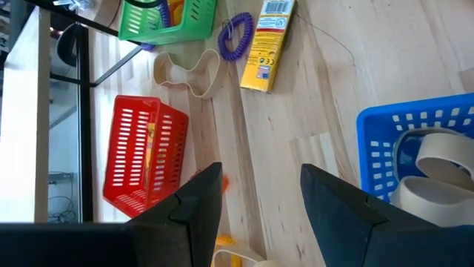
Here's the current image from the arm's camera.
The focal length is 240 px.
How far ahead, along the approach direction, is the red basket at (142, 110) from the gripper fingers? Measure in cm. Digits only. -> 25.6
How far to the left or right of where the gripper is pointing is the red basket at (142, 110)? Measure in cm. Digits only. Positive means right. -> -15.6
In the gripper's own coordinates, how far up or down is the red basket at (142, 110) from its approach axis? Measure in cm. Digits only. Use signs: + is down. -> 3.3
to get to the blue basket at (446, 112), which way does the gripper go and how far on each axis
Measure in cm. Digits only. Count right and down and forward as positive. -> [10.7, -2.2, 3.4]
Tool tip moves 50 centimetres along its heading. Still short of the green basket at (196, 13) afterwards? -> no
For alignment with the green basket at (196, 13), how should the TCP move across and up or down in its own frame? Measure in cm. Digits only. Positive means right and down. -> [-6.1, -9.4]
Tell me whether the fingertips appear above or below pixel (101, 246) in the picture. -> above
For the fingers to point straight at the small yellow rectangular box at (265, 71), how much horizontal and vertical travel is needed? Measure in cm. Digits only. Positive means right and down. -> [1.6, -3.3]
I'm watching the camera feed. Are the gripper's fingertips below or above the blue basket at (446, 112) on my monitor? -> below
